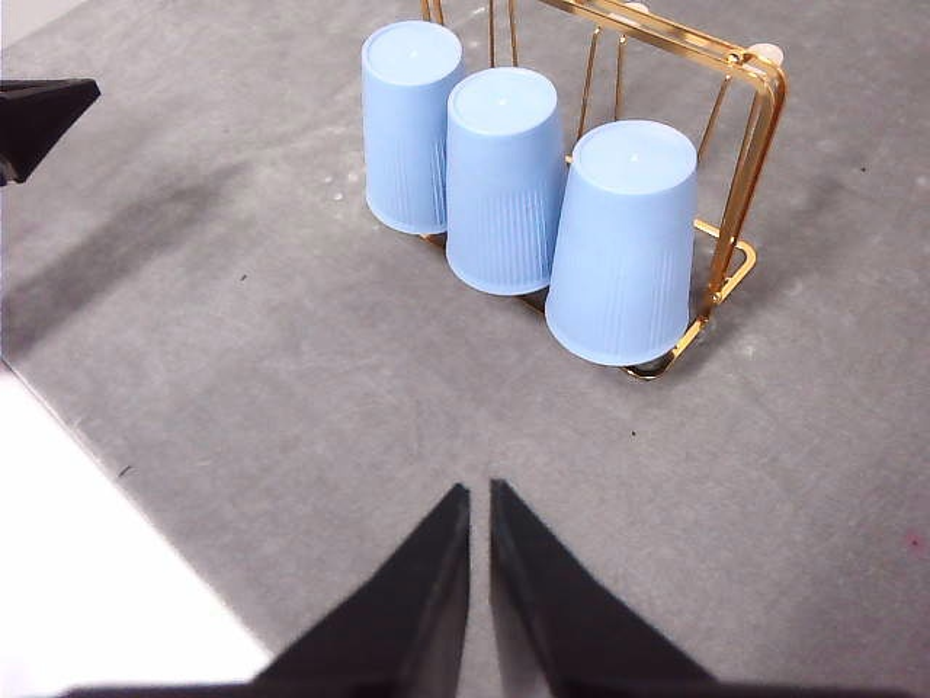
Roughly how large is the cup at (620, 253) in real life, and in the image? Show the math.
Physical size ≈ 12.3 cm
Opposite edges: (613, 365), (630, 122)
Size in the image = √((630 − 613)² + (365 − 122)²) = 244 px
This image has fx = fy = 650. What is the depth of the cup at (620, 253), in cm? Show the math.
Distance = focal length × physical size / size in the image = 650 × 12.3 / 244 = 32.8 cm
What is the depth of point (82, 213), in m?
0.546
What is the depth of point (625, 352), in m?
0.346
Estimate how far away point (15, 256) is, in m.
0.527
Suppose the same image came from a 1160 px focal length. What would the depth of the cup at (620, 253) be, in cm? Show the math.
Distance = focal length × physical size / size in the image = 1160 × 12.3 / 244 = 58.5 cm
